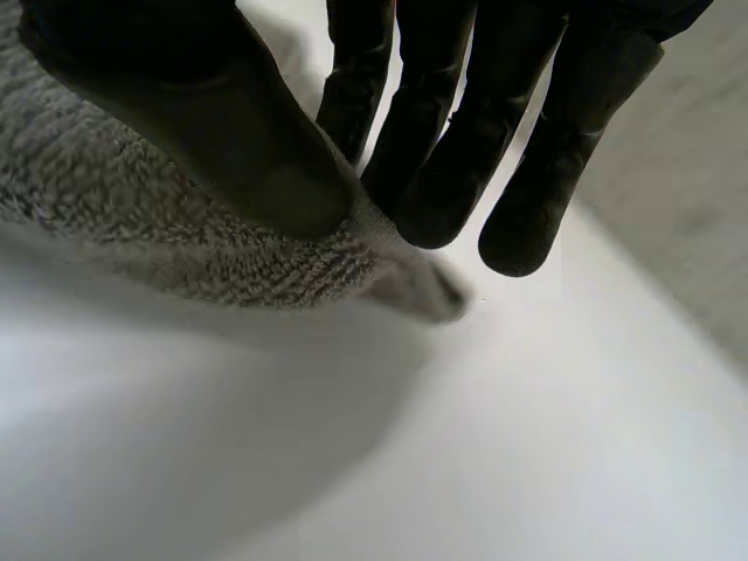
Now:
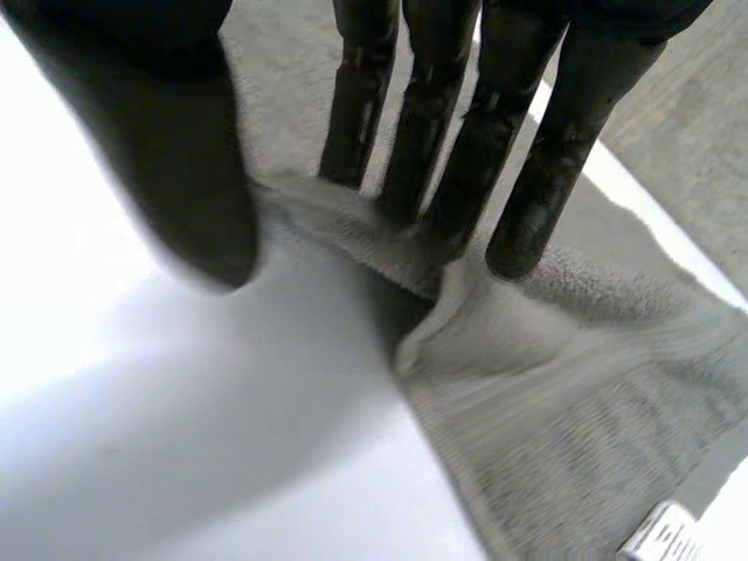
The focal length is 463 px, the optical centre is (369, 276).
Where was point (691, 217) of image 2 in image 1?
[609, 214]
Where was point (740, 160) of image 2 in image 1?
[654, 147]
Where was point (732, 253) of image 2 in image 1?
[655, 252]
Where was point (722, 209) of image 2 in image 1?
[641, 203]
